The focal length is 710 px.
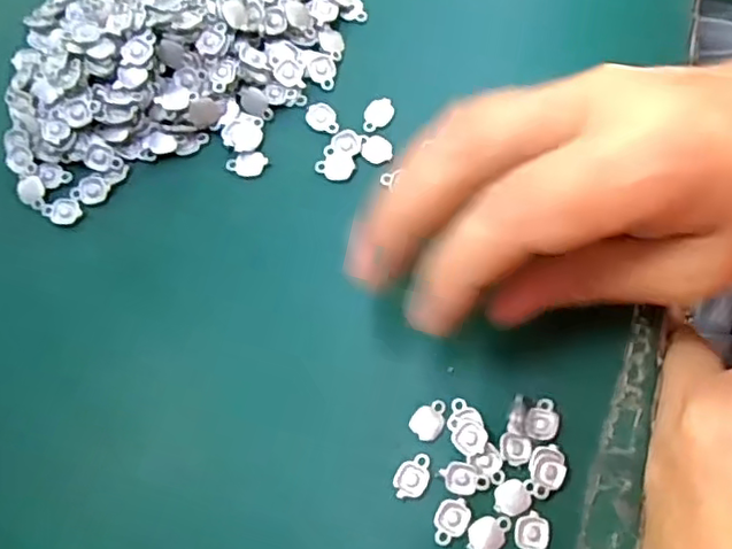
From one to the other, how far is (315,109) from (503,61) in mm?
73

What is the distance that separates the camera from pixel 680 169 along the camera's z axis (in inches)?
6.39

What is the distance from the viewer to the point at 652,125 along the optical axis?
0.548 feet

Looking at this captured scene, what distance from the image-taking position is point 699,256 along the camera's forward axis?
182mm

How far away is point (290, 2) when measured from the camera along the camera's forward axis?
26.4cm

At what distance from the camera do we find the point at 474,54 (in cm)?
26.4

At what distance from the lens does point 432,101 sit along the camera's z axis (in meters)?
0.258

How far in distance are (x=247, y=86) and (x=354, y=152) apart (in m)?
0.046

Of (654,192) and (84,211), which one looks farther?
(84,211)

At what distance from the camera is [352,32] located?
0.884 feet

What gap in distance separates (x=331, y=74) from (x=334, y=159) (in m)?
0.035

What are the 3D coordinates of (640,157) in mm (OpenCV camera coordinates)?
(64, -27, 163)

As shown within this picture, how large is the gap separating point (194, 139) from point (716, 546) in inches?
8.22

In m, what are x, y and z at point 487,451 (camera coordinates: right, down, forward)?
(0.037, 0.054, 0.215)

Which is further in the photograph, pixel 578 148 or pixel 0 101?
pixel 0 101

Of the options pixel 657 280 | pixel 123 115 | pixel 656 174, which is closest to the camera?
pixel 656 174

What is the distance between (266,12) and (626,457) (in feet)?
0.646

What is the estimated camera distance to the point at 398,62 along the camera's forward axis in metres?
0.264

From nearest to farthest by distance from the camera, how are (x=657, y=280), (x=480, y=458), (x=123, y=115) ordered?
(x=657, y=280) → (x=480, y=458) → (x=123, y=115)

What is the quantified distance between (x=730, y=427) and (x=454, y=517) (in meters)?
0.082

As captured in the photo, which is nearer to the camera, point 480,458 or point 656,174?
point 656,174

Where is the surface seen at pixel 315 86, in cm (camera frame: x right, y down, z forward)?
(-1.8, -6.9, 26.3)

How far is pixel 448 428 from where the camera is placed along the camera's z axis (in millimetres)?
218
